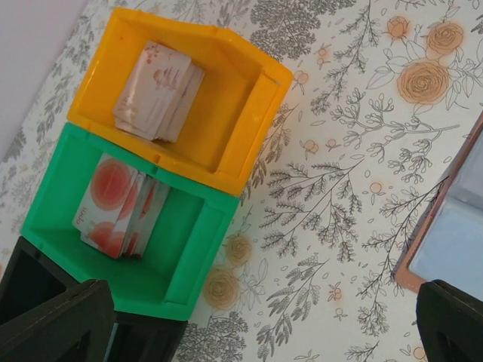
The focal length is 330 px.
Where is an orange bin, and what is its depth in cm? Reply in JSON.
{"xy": [212, 154], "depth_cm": 33.4}
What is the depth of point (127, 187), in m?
0.320
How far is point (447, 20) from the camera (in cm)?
27.0
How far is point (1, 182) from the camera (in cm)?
46.5
